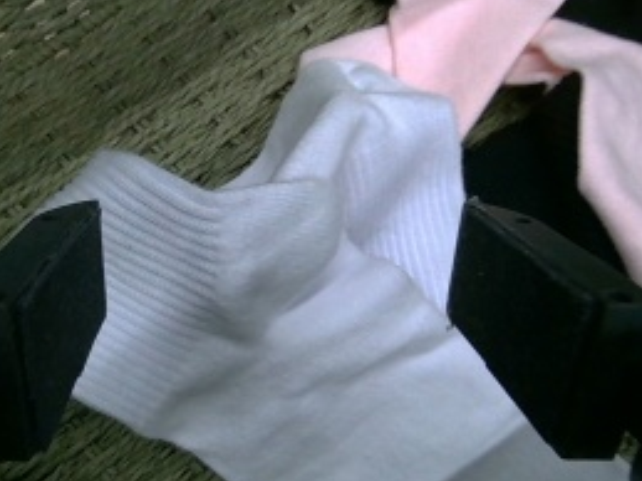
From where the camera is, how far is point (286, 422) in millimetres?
157

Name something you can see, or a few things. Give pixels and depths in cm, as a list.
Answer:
- white sock (303, 313): 14.5 cm
- pink sock (511, 40): 21.0 cm

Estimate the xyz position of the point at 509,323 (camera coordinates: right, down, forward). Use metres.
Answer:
(0.030, 0.014, 0.093)

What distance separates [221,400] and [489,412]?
0.305ft

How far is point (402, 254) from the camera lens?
190mm

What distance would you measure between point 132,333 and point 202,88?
0.349ft

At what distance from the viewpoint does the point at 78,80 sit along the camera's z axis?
0.191 metres

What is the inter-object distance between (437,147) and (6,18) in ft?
0.491

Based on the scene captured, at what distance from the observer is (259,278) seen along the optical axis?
0.439ft

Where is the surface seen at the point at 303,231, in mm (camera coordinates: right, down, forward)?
(-5, -2, 138)

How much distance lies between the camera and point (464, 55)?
0.210m

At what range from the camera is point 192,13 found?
0.673 ft

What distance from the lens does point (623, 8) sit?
0.758 feet

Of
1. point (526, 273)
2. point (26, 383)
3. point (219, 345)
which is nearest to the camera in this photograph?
point (26, 383)

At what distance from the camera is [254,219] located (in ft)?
0.417

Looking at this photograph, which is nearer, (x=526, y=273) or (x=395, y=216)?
(x=526, y=273)

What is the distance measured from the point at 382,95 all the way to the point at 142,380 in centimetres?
11.0

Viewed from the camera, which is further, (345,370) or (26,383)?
(345,370)
